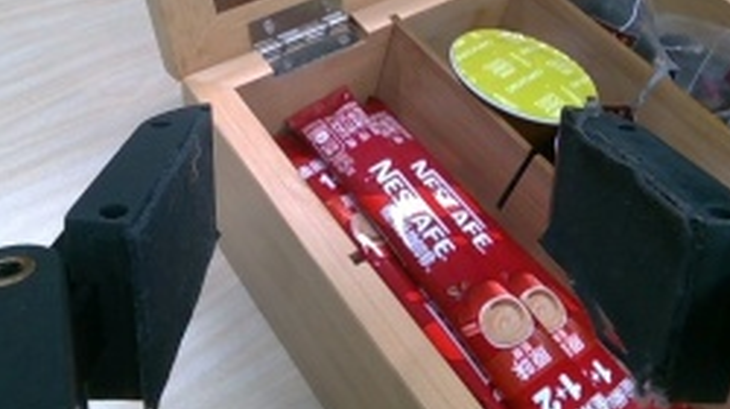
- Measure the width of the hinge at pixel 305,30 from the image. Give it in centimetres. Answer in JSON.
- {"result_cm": 1.9}
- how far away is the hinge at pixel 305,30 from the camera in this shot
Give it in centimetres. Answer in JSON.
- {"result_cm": 22.1}
